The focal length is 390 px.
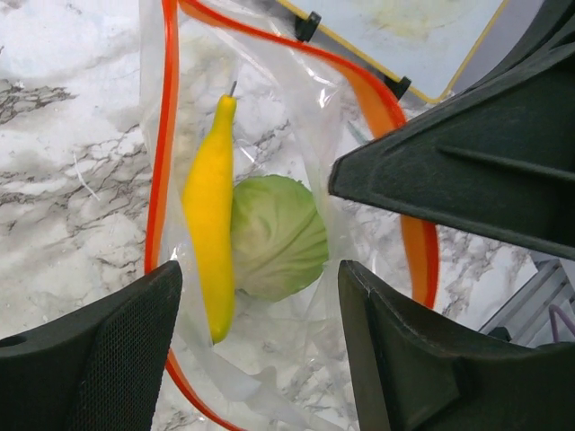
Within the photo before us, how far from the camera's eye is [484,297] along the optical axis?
52.3 cm

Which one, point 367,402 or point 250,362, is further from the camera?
point 250,362

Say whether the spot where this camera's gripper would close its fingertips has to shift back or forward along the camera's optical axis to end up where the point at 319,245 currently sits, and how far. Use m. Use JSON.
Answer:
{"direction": "forward", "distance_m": 0.140}

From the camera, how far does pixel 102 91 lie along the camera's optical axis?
0.320 metres

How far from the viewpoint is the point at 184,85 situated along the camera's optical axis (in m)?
0.364

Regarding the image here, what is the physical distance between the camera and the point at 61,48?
31.1 cm

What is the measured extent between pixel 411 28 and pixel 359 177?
438 mm

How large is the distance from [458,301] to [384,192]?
42.5 cm

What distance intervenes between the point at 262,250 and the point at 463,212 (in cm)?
16.4

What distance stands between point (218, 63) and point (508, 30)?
0.463 metres

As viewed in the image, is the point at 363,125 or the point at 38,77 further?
the point at 363,125

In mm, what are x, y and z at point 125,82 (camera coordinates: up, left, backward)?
(115, 140, -333)

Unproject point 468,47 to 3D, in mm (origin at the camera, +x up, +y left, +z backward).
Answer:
(220, -236, -512)

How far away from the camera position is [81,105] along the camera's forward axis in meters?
0.307

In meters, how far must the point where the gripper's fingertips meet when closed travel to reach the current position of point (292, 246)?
0.129

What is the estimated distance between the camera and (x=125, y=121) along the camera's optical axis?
323 mm

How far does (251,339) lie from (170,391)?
0.076 metres

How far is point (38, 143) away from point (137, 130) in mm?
75

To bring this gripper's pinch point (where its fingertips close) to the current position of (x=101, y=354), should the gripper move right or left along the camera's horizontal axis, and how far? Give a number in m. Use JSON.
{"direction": "left", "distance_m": 0.028}

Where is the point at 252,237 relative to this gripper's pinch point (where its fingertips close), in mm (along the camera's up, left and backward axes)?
(5, 13, -122)

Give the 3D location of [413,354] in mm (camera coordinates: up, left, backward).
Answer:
(-26, -23, -72)

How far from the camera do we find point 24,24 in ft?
0.985

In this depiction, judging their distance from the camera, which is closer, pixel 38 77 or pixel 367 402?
pixel 367 402

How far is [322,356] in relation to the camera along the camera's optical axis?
0.363 meters

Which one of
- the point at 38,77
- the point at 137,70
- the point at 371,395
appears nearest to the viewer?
the point at 371,395

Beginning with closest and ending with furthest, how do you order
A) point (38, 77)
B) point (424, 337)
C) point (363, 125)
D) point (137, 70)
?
1. point (424, 337)
2. point (38, 77)
3. point (137, 70)
4. point (363, 125)

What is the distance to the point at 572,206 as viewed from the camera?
12.2 centimetres
